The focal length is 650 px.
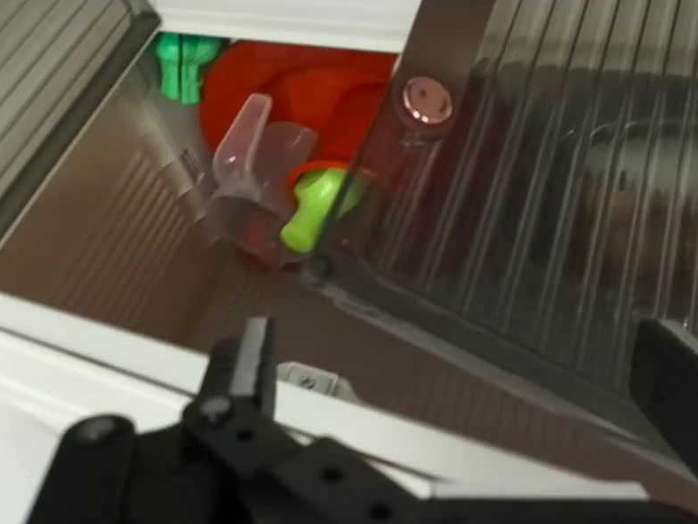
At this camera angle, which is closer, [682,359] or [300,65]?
[682,359]

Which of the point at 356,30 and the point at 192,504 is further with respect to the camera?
the point at 356,30

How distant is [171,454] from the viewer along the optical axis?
110 millimetres

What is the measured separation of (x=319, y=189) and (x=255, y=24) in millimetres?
97

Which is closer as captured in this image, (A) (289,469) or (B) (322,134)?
(A) (289,469)

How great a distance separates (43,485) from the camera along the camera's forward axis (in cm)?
9.3

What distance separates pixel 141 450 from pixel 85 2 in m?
0.337

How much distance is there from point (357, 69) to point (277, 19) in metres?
0.054

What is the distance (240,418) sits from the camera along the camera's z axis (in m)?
0.112

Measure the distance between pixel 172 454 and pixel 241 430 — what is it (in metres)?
0.013

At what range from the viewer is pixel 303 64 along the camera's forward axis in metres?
0.382

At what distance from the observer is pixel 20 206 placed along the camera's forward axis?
344 mm

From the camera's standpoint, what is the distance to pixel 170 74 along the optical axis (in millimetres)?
409

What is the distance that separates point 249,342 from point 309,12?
24.8 cm

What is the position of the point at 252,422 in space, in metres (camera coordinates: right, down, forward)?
(-0.017, 0.028, 0.111)

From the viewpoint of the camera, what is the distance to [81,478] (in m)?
0.094

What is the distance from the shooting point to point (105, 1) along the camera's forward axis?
37.7 cm

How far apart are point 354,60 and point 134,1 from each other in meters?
0.140

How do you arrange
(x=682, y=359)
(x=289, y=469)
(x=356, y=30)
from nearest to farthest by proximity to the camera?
(x=289, y=469) < (x=682, y=359) < (x=356, y=30)

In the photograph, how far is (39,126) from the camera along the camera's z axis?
35.5cm

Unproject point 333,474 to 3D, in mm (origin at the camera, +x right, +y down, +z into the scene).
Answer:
(-2, 30, 90)

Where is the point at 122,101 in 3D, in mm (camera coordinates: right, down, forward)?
(-142, -100, 404)

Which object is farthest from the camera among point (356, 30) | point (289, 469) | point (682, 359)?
point (356, 30)
